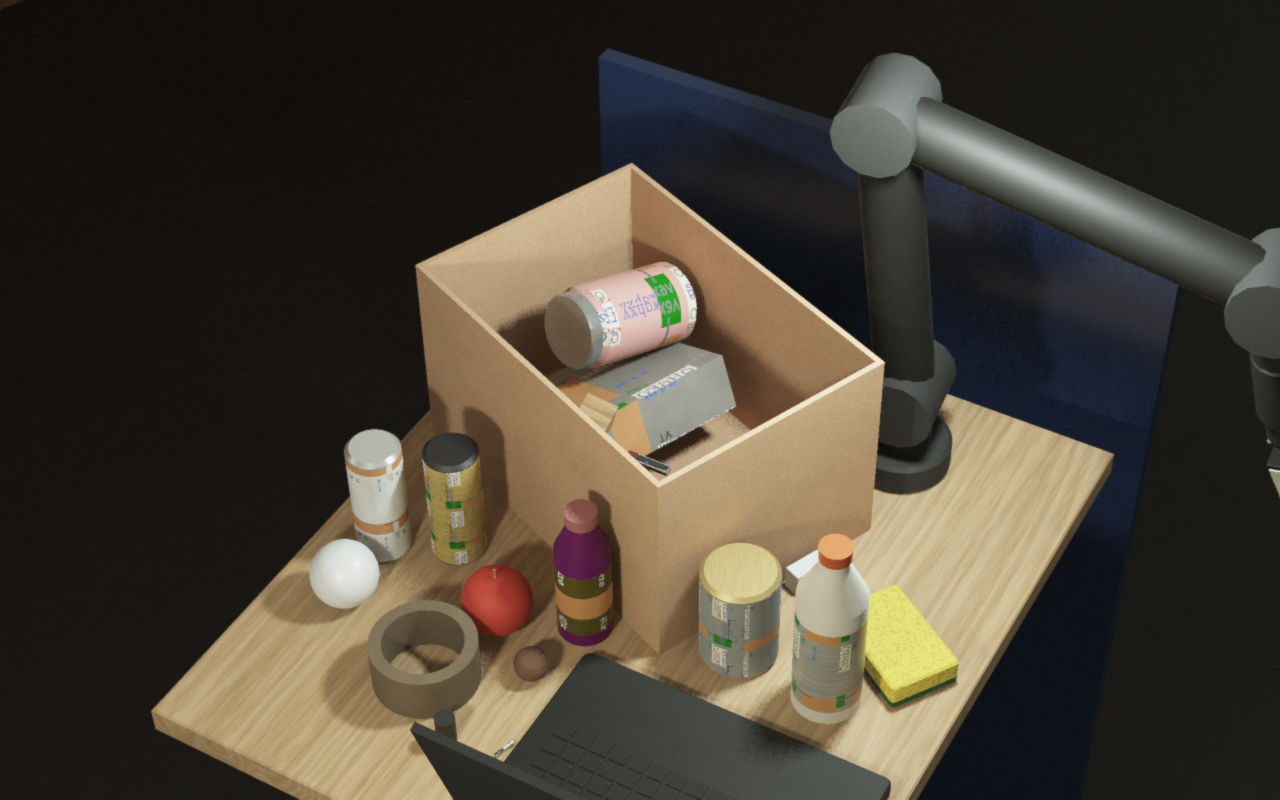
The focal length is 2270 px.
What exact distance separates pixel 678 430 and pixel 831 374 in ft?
0.56

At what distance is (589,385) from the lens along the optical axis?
2.24 m

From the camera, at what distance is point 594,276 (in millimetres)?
2335

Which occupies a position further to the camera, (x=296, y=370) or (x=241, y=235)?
(x=241, y=235)

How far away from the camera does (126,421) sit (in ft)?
11.91

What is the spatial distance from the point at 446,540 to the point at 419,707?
7.38 inches

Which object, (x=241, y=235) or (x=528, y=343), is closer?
(x=528, y=343)

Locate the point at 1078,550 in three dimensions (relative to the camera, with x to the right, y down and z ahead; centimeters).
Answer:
(48.9, 16.8, 252.5)

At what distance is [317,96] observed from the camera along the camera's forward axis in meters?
4.28

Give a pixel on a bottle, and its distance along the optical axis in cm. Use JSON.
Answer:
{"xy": [830, 635], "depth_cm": 195.3}

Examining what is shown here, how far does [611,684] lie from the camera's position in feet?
6.75

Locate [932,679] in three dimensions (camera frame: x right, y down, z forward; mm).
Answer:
(264, 252, 2047)

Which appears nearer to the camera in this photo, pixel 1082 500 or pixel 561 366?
pixel 1082 500

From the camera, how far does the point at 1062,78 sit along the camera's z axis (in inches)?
168.84

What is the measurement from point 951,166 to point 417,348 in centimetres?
189.5

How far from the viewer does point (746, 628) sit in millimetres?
2022

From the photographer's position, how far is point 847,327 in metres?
2.50

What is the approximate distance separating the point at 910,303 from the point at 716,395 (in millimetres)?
229
